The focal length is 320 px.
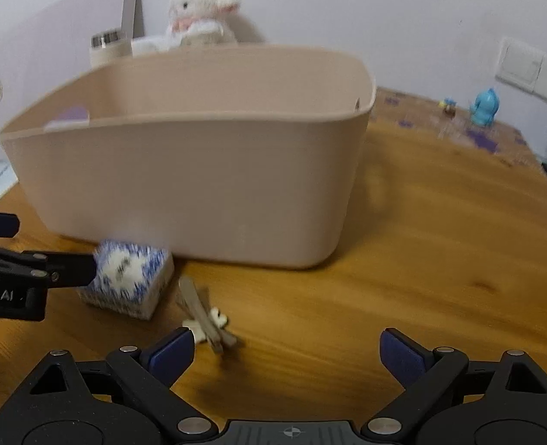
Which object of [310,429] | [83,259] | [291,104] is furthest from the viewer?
[291,104]

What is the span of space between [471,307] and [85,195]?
0.286 m

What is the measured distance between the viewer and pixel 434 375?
0.070 m

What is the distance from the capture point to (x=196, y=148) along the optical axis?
0.513ft

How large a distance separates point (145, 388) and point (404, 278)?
0.656 feet

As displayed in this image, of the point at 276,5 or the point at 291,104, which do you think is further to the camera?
the point at 276,5

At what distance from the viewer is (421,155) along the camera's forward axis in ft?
1.201

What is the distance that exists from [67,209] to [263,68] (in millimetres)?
230

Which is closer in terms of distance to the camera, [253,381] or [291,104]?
[253,381]

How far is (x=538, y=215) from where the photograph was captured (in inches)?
11.14

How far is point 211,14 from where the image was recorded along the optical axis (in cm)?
50.9

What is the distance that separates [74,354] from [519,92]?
761 millimetres

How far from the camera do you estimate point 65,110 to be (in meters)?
0.278

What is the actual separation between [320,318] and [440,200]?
189mm

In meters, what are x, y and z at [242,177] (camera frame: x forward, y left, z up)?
(0.167, 0.016, 0.023)

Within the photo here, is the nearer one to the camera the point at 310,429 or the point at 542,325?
the point at 310,429

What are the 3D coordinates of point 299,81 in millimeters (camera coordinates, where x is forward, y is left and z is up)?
(311, -25, 146)

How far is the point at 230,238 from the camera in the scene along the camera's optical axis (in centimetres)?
20.2

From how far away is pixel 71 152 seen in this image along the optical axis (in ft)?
0.555

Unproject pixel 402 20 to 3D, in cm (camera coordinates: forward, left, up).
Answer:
(48.0, -22.8, 38.5)

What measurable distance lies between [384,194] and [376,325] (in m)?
0.149

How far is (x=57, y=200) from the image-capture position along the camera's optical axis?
20.9 centimetres

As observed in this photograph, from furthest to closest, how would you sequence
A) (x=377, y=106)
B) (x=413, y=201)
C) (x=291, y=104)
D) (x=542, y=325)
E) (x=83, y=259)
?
(x=377, y=106) → (x=291, y=104) → (x=413, y=201) → (x=542, y=325) → (x=83, y=259)
